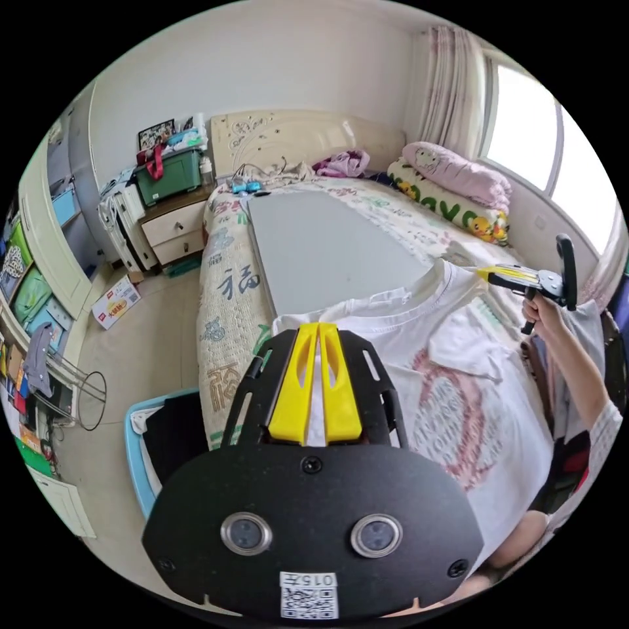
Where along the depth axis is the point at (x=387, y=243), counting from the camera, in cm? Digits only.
60.1

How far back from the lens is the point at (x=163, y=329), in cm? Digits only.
95.1

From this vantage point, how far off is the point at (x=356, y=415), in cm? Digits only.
6.6

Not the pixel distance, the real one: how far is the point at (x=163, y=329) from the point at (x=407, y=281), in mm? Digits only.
1348

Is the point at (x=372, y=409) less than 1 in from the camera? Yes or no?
No

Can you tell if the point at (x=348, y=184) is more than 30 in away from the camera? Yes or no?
Yes

